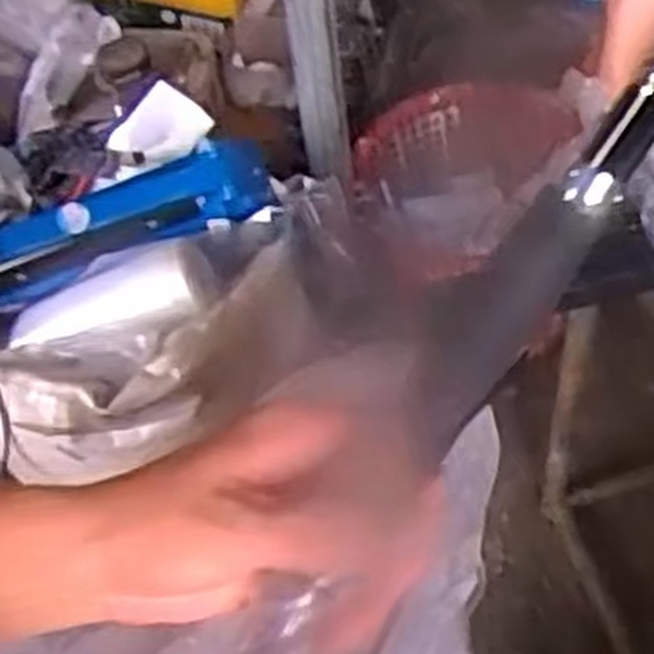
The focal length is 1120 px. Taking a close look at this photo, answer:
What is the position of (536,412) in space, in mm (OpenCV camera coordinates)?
(244, 99, 1302)

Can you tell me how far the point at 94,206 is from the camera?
90.5 centimetres

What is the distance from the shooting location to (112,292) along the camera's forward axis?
94.2 cm

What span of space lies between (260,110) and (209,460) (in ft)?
3.558

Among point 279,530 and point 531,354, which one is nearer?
point 279,530

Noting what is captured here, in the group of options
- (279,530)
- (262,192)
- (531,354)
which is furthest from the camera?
(531,354)

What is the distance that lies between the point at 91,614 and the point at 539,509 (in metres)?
0.892

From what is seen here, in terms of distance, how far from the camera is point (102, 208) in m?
0.911

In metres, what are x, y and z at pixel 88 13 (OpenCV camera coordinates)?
(-0.280, -0.369, 1.320)

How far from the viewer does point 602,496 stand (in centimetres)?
122.0

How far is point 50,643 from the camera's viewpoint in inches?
20.81

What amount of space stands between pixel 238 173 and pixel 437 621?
0.452 m

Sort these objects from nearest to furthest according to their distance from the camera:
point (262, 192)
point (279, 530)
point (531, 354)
point (279, 530), point (262, 192), point (531, 354)

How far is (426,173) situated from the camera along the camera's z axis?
135.4cm

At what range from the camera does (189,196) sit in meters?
0.920

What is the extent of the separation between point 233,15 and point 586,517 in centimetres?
78.7

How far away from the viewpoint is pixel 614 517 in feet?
4.002

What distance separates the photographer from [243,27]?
1.487m

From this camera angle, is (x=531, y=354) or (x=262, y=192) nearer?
(x=262, y=192)

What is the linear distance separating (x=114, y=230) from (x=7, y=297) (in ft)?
0.379

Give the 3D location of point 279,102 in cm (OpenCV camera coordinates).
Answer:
(-5.9, -28.3, 141.0)

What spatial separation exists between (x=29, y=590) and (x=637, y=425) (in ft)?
3.325
